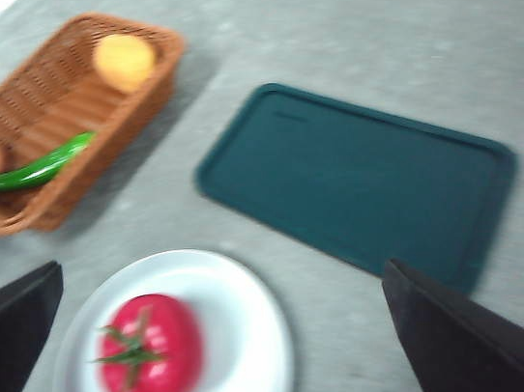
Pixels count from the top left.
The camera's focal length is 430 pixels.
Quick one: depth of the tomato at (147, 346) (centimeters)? Depth: 30.2 cm.
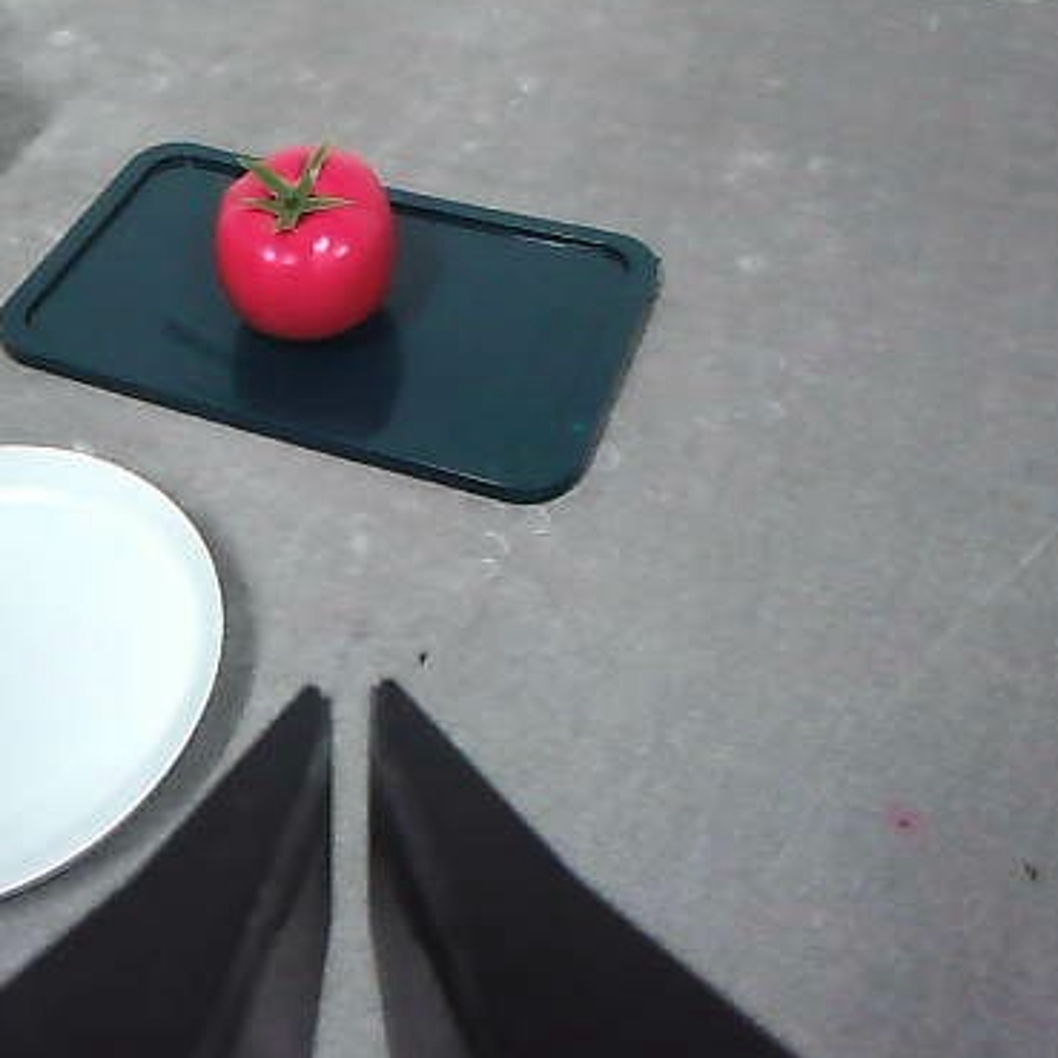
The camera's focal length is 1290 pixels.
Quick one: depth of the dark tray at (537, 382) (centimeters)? Depth: 53.3 cm.
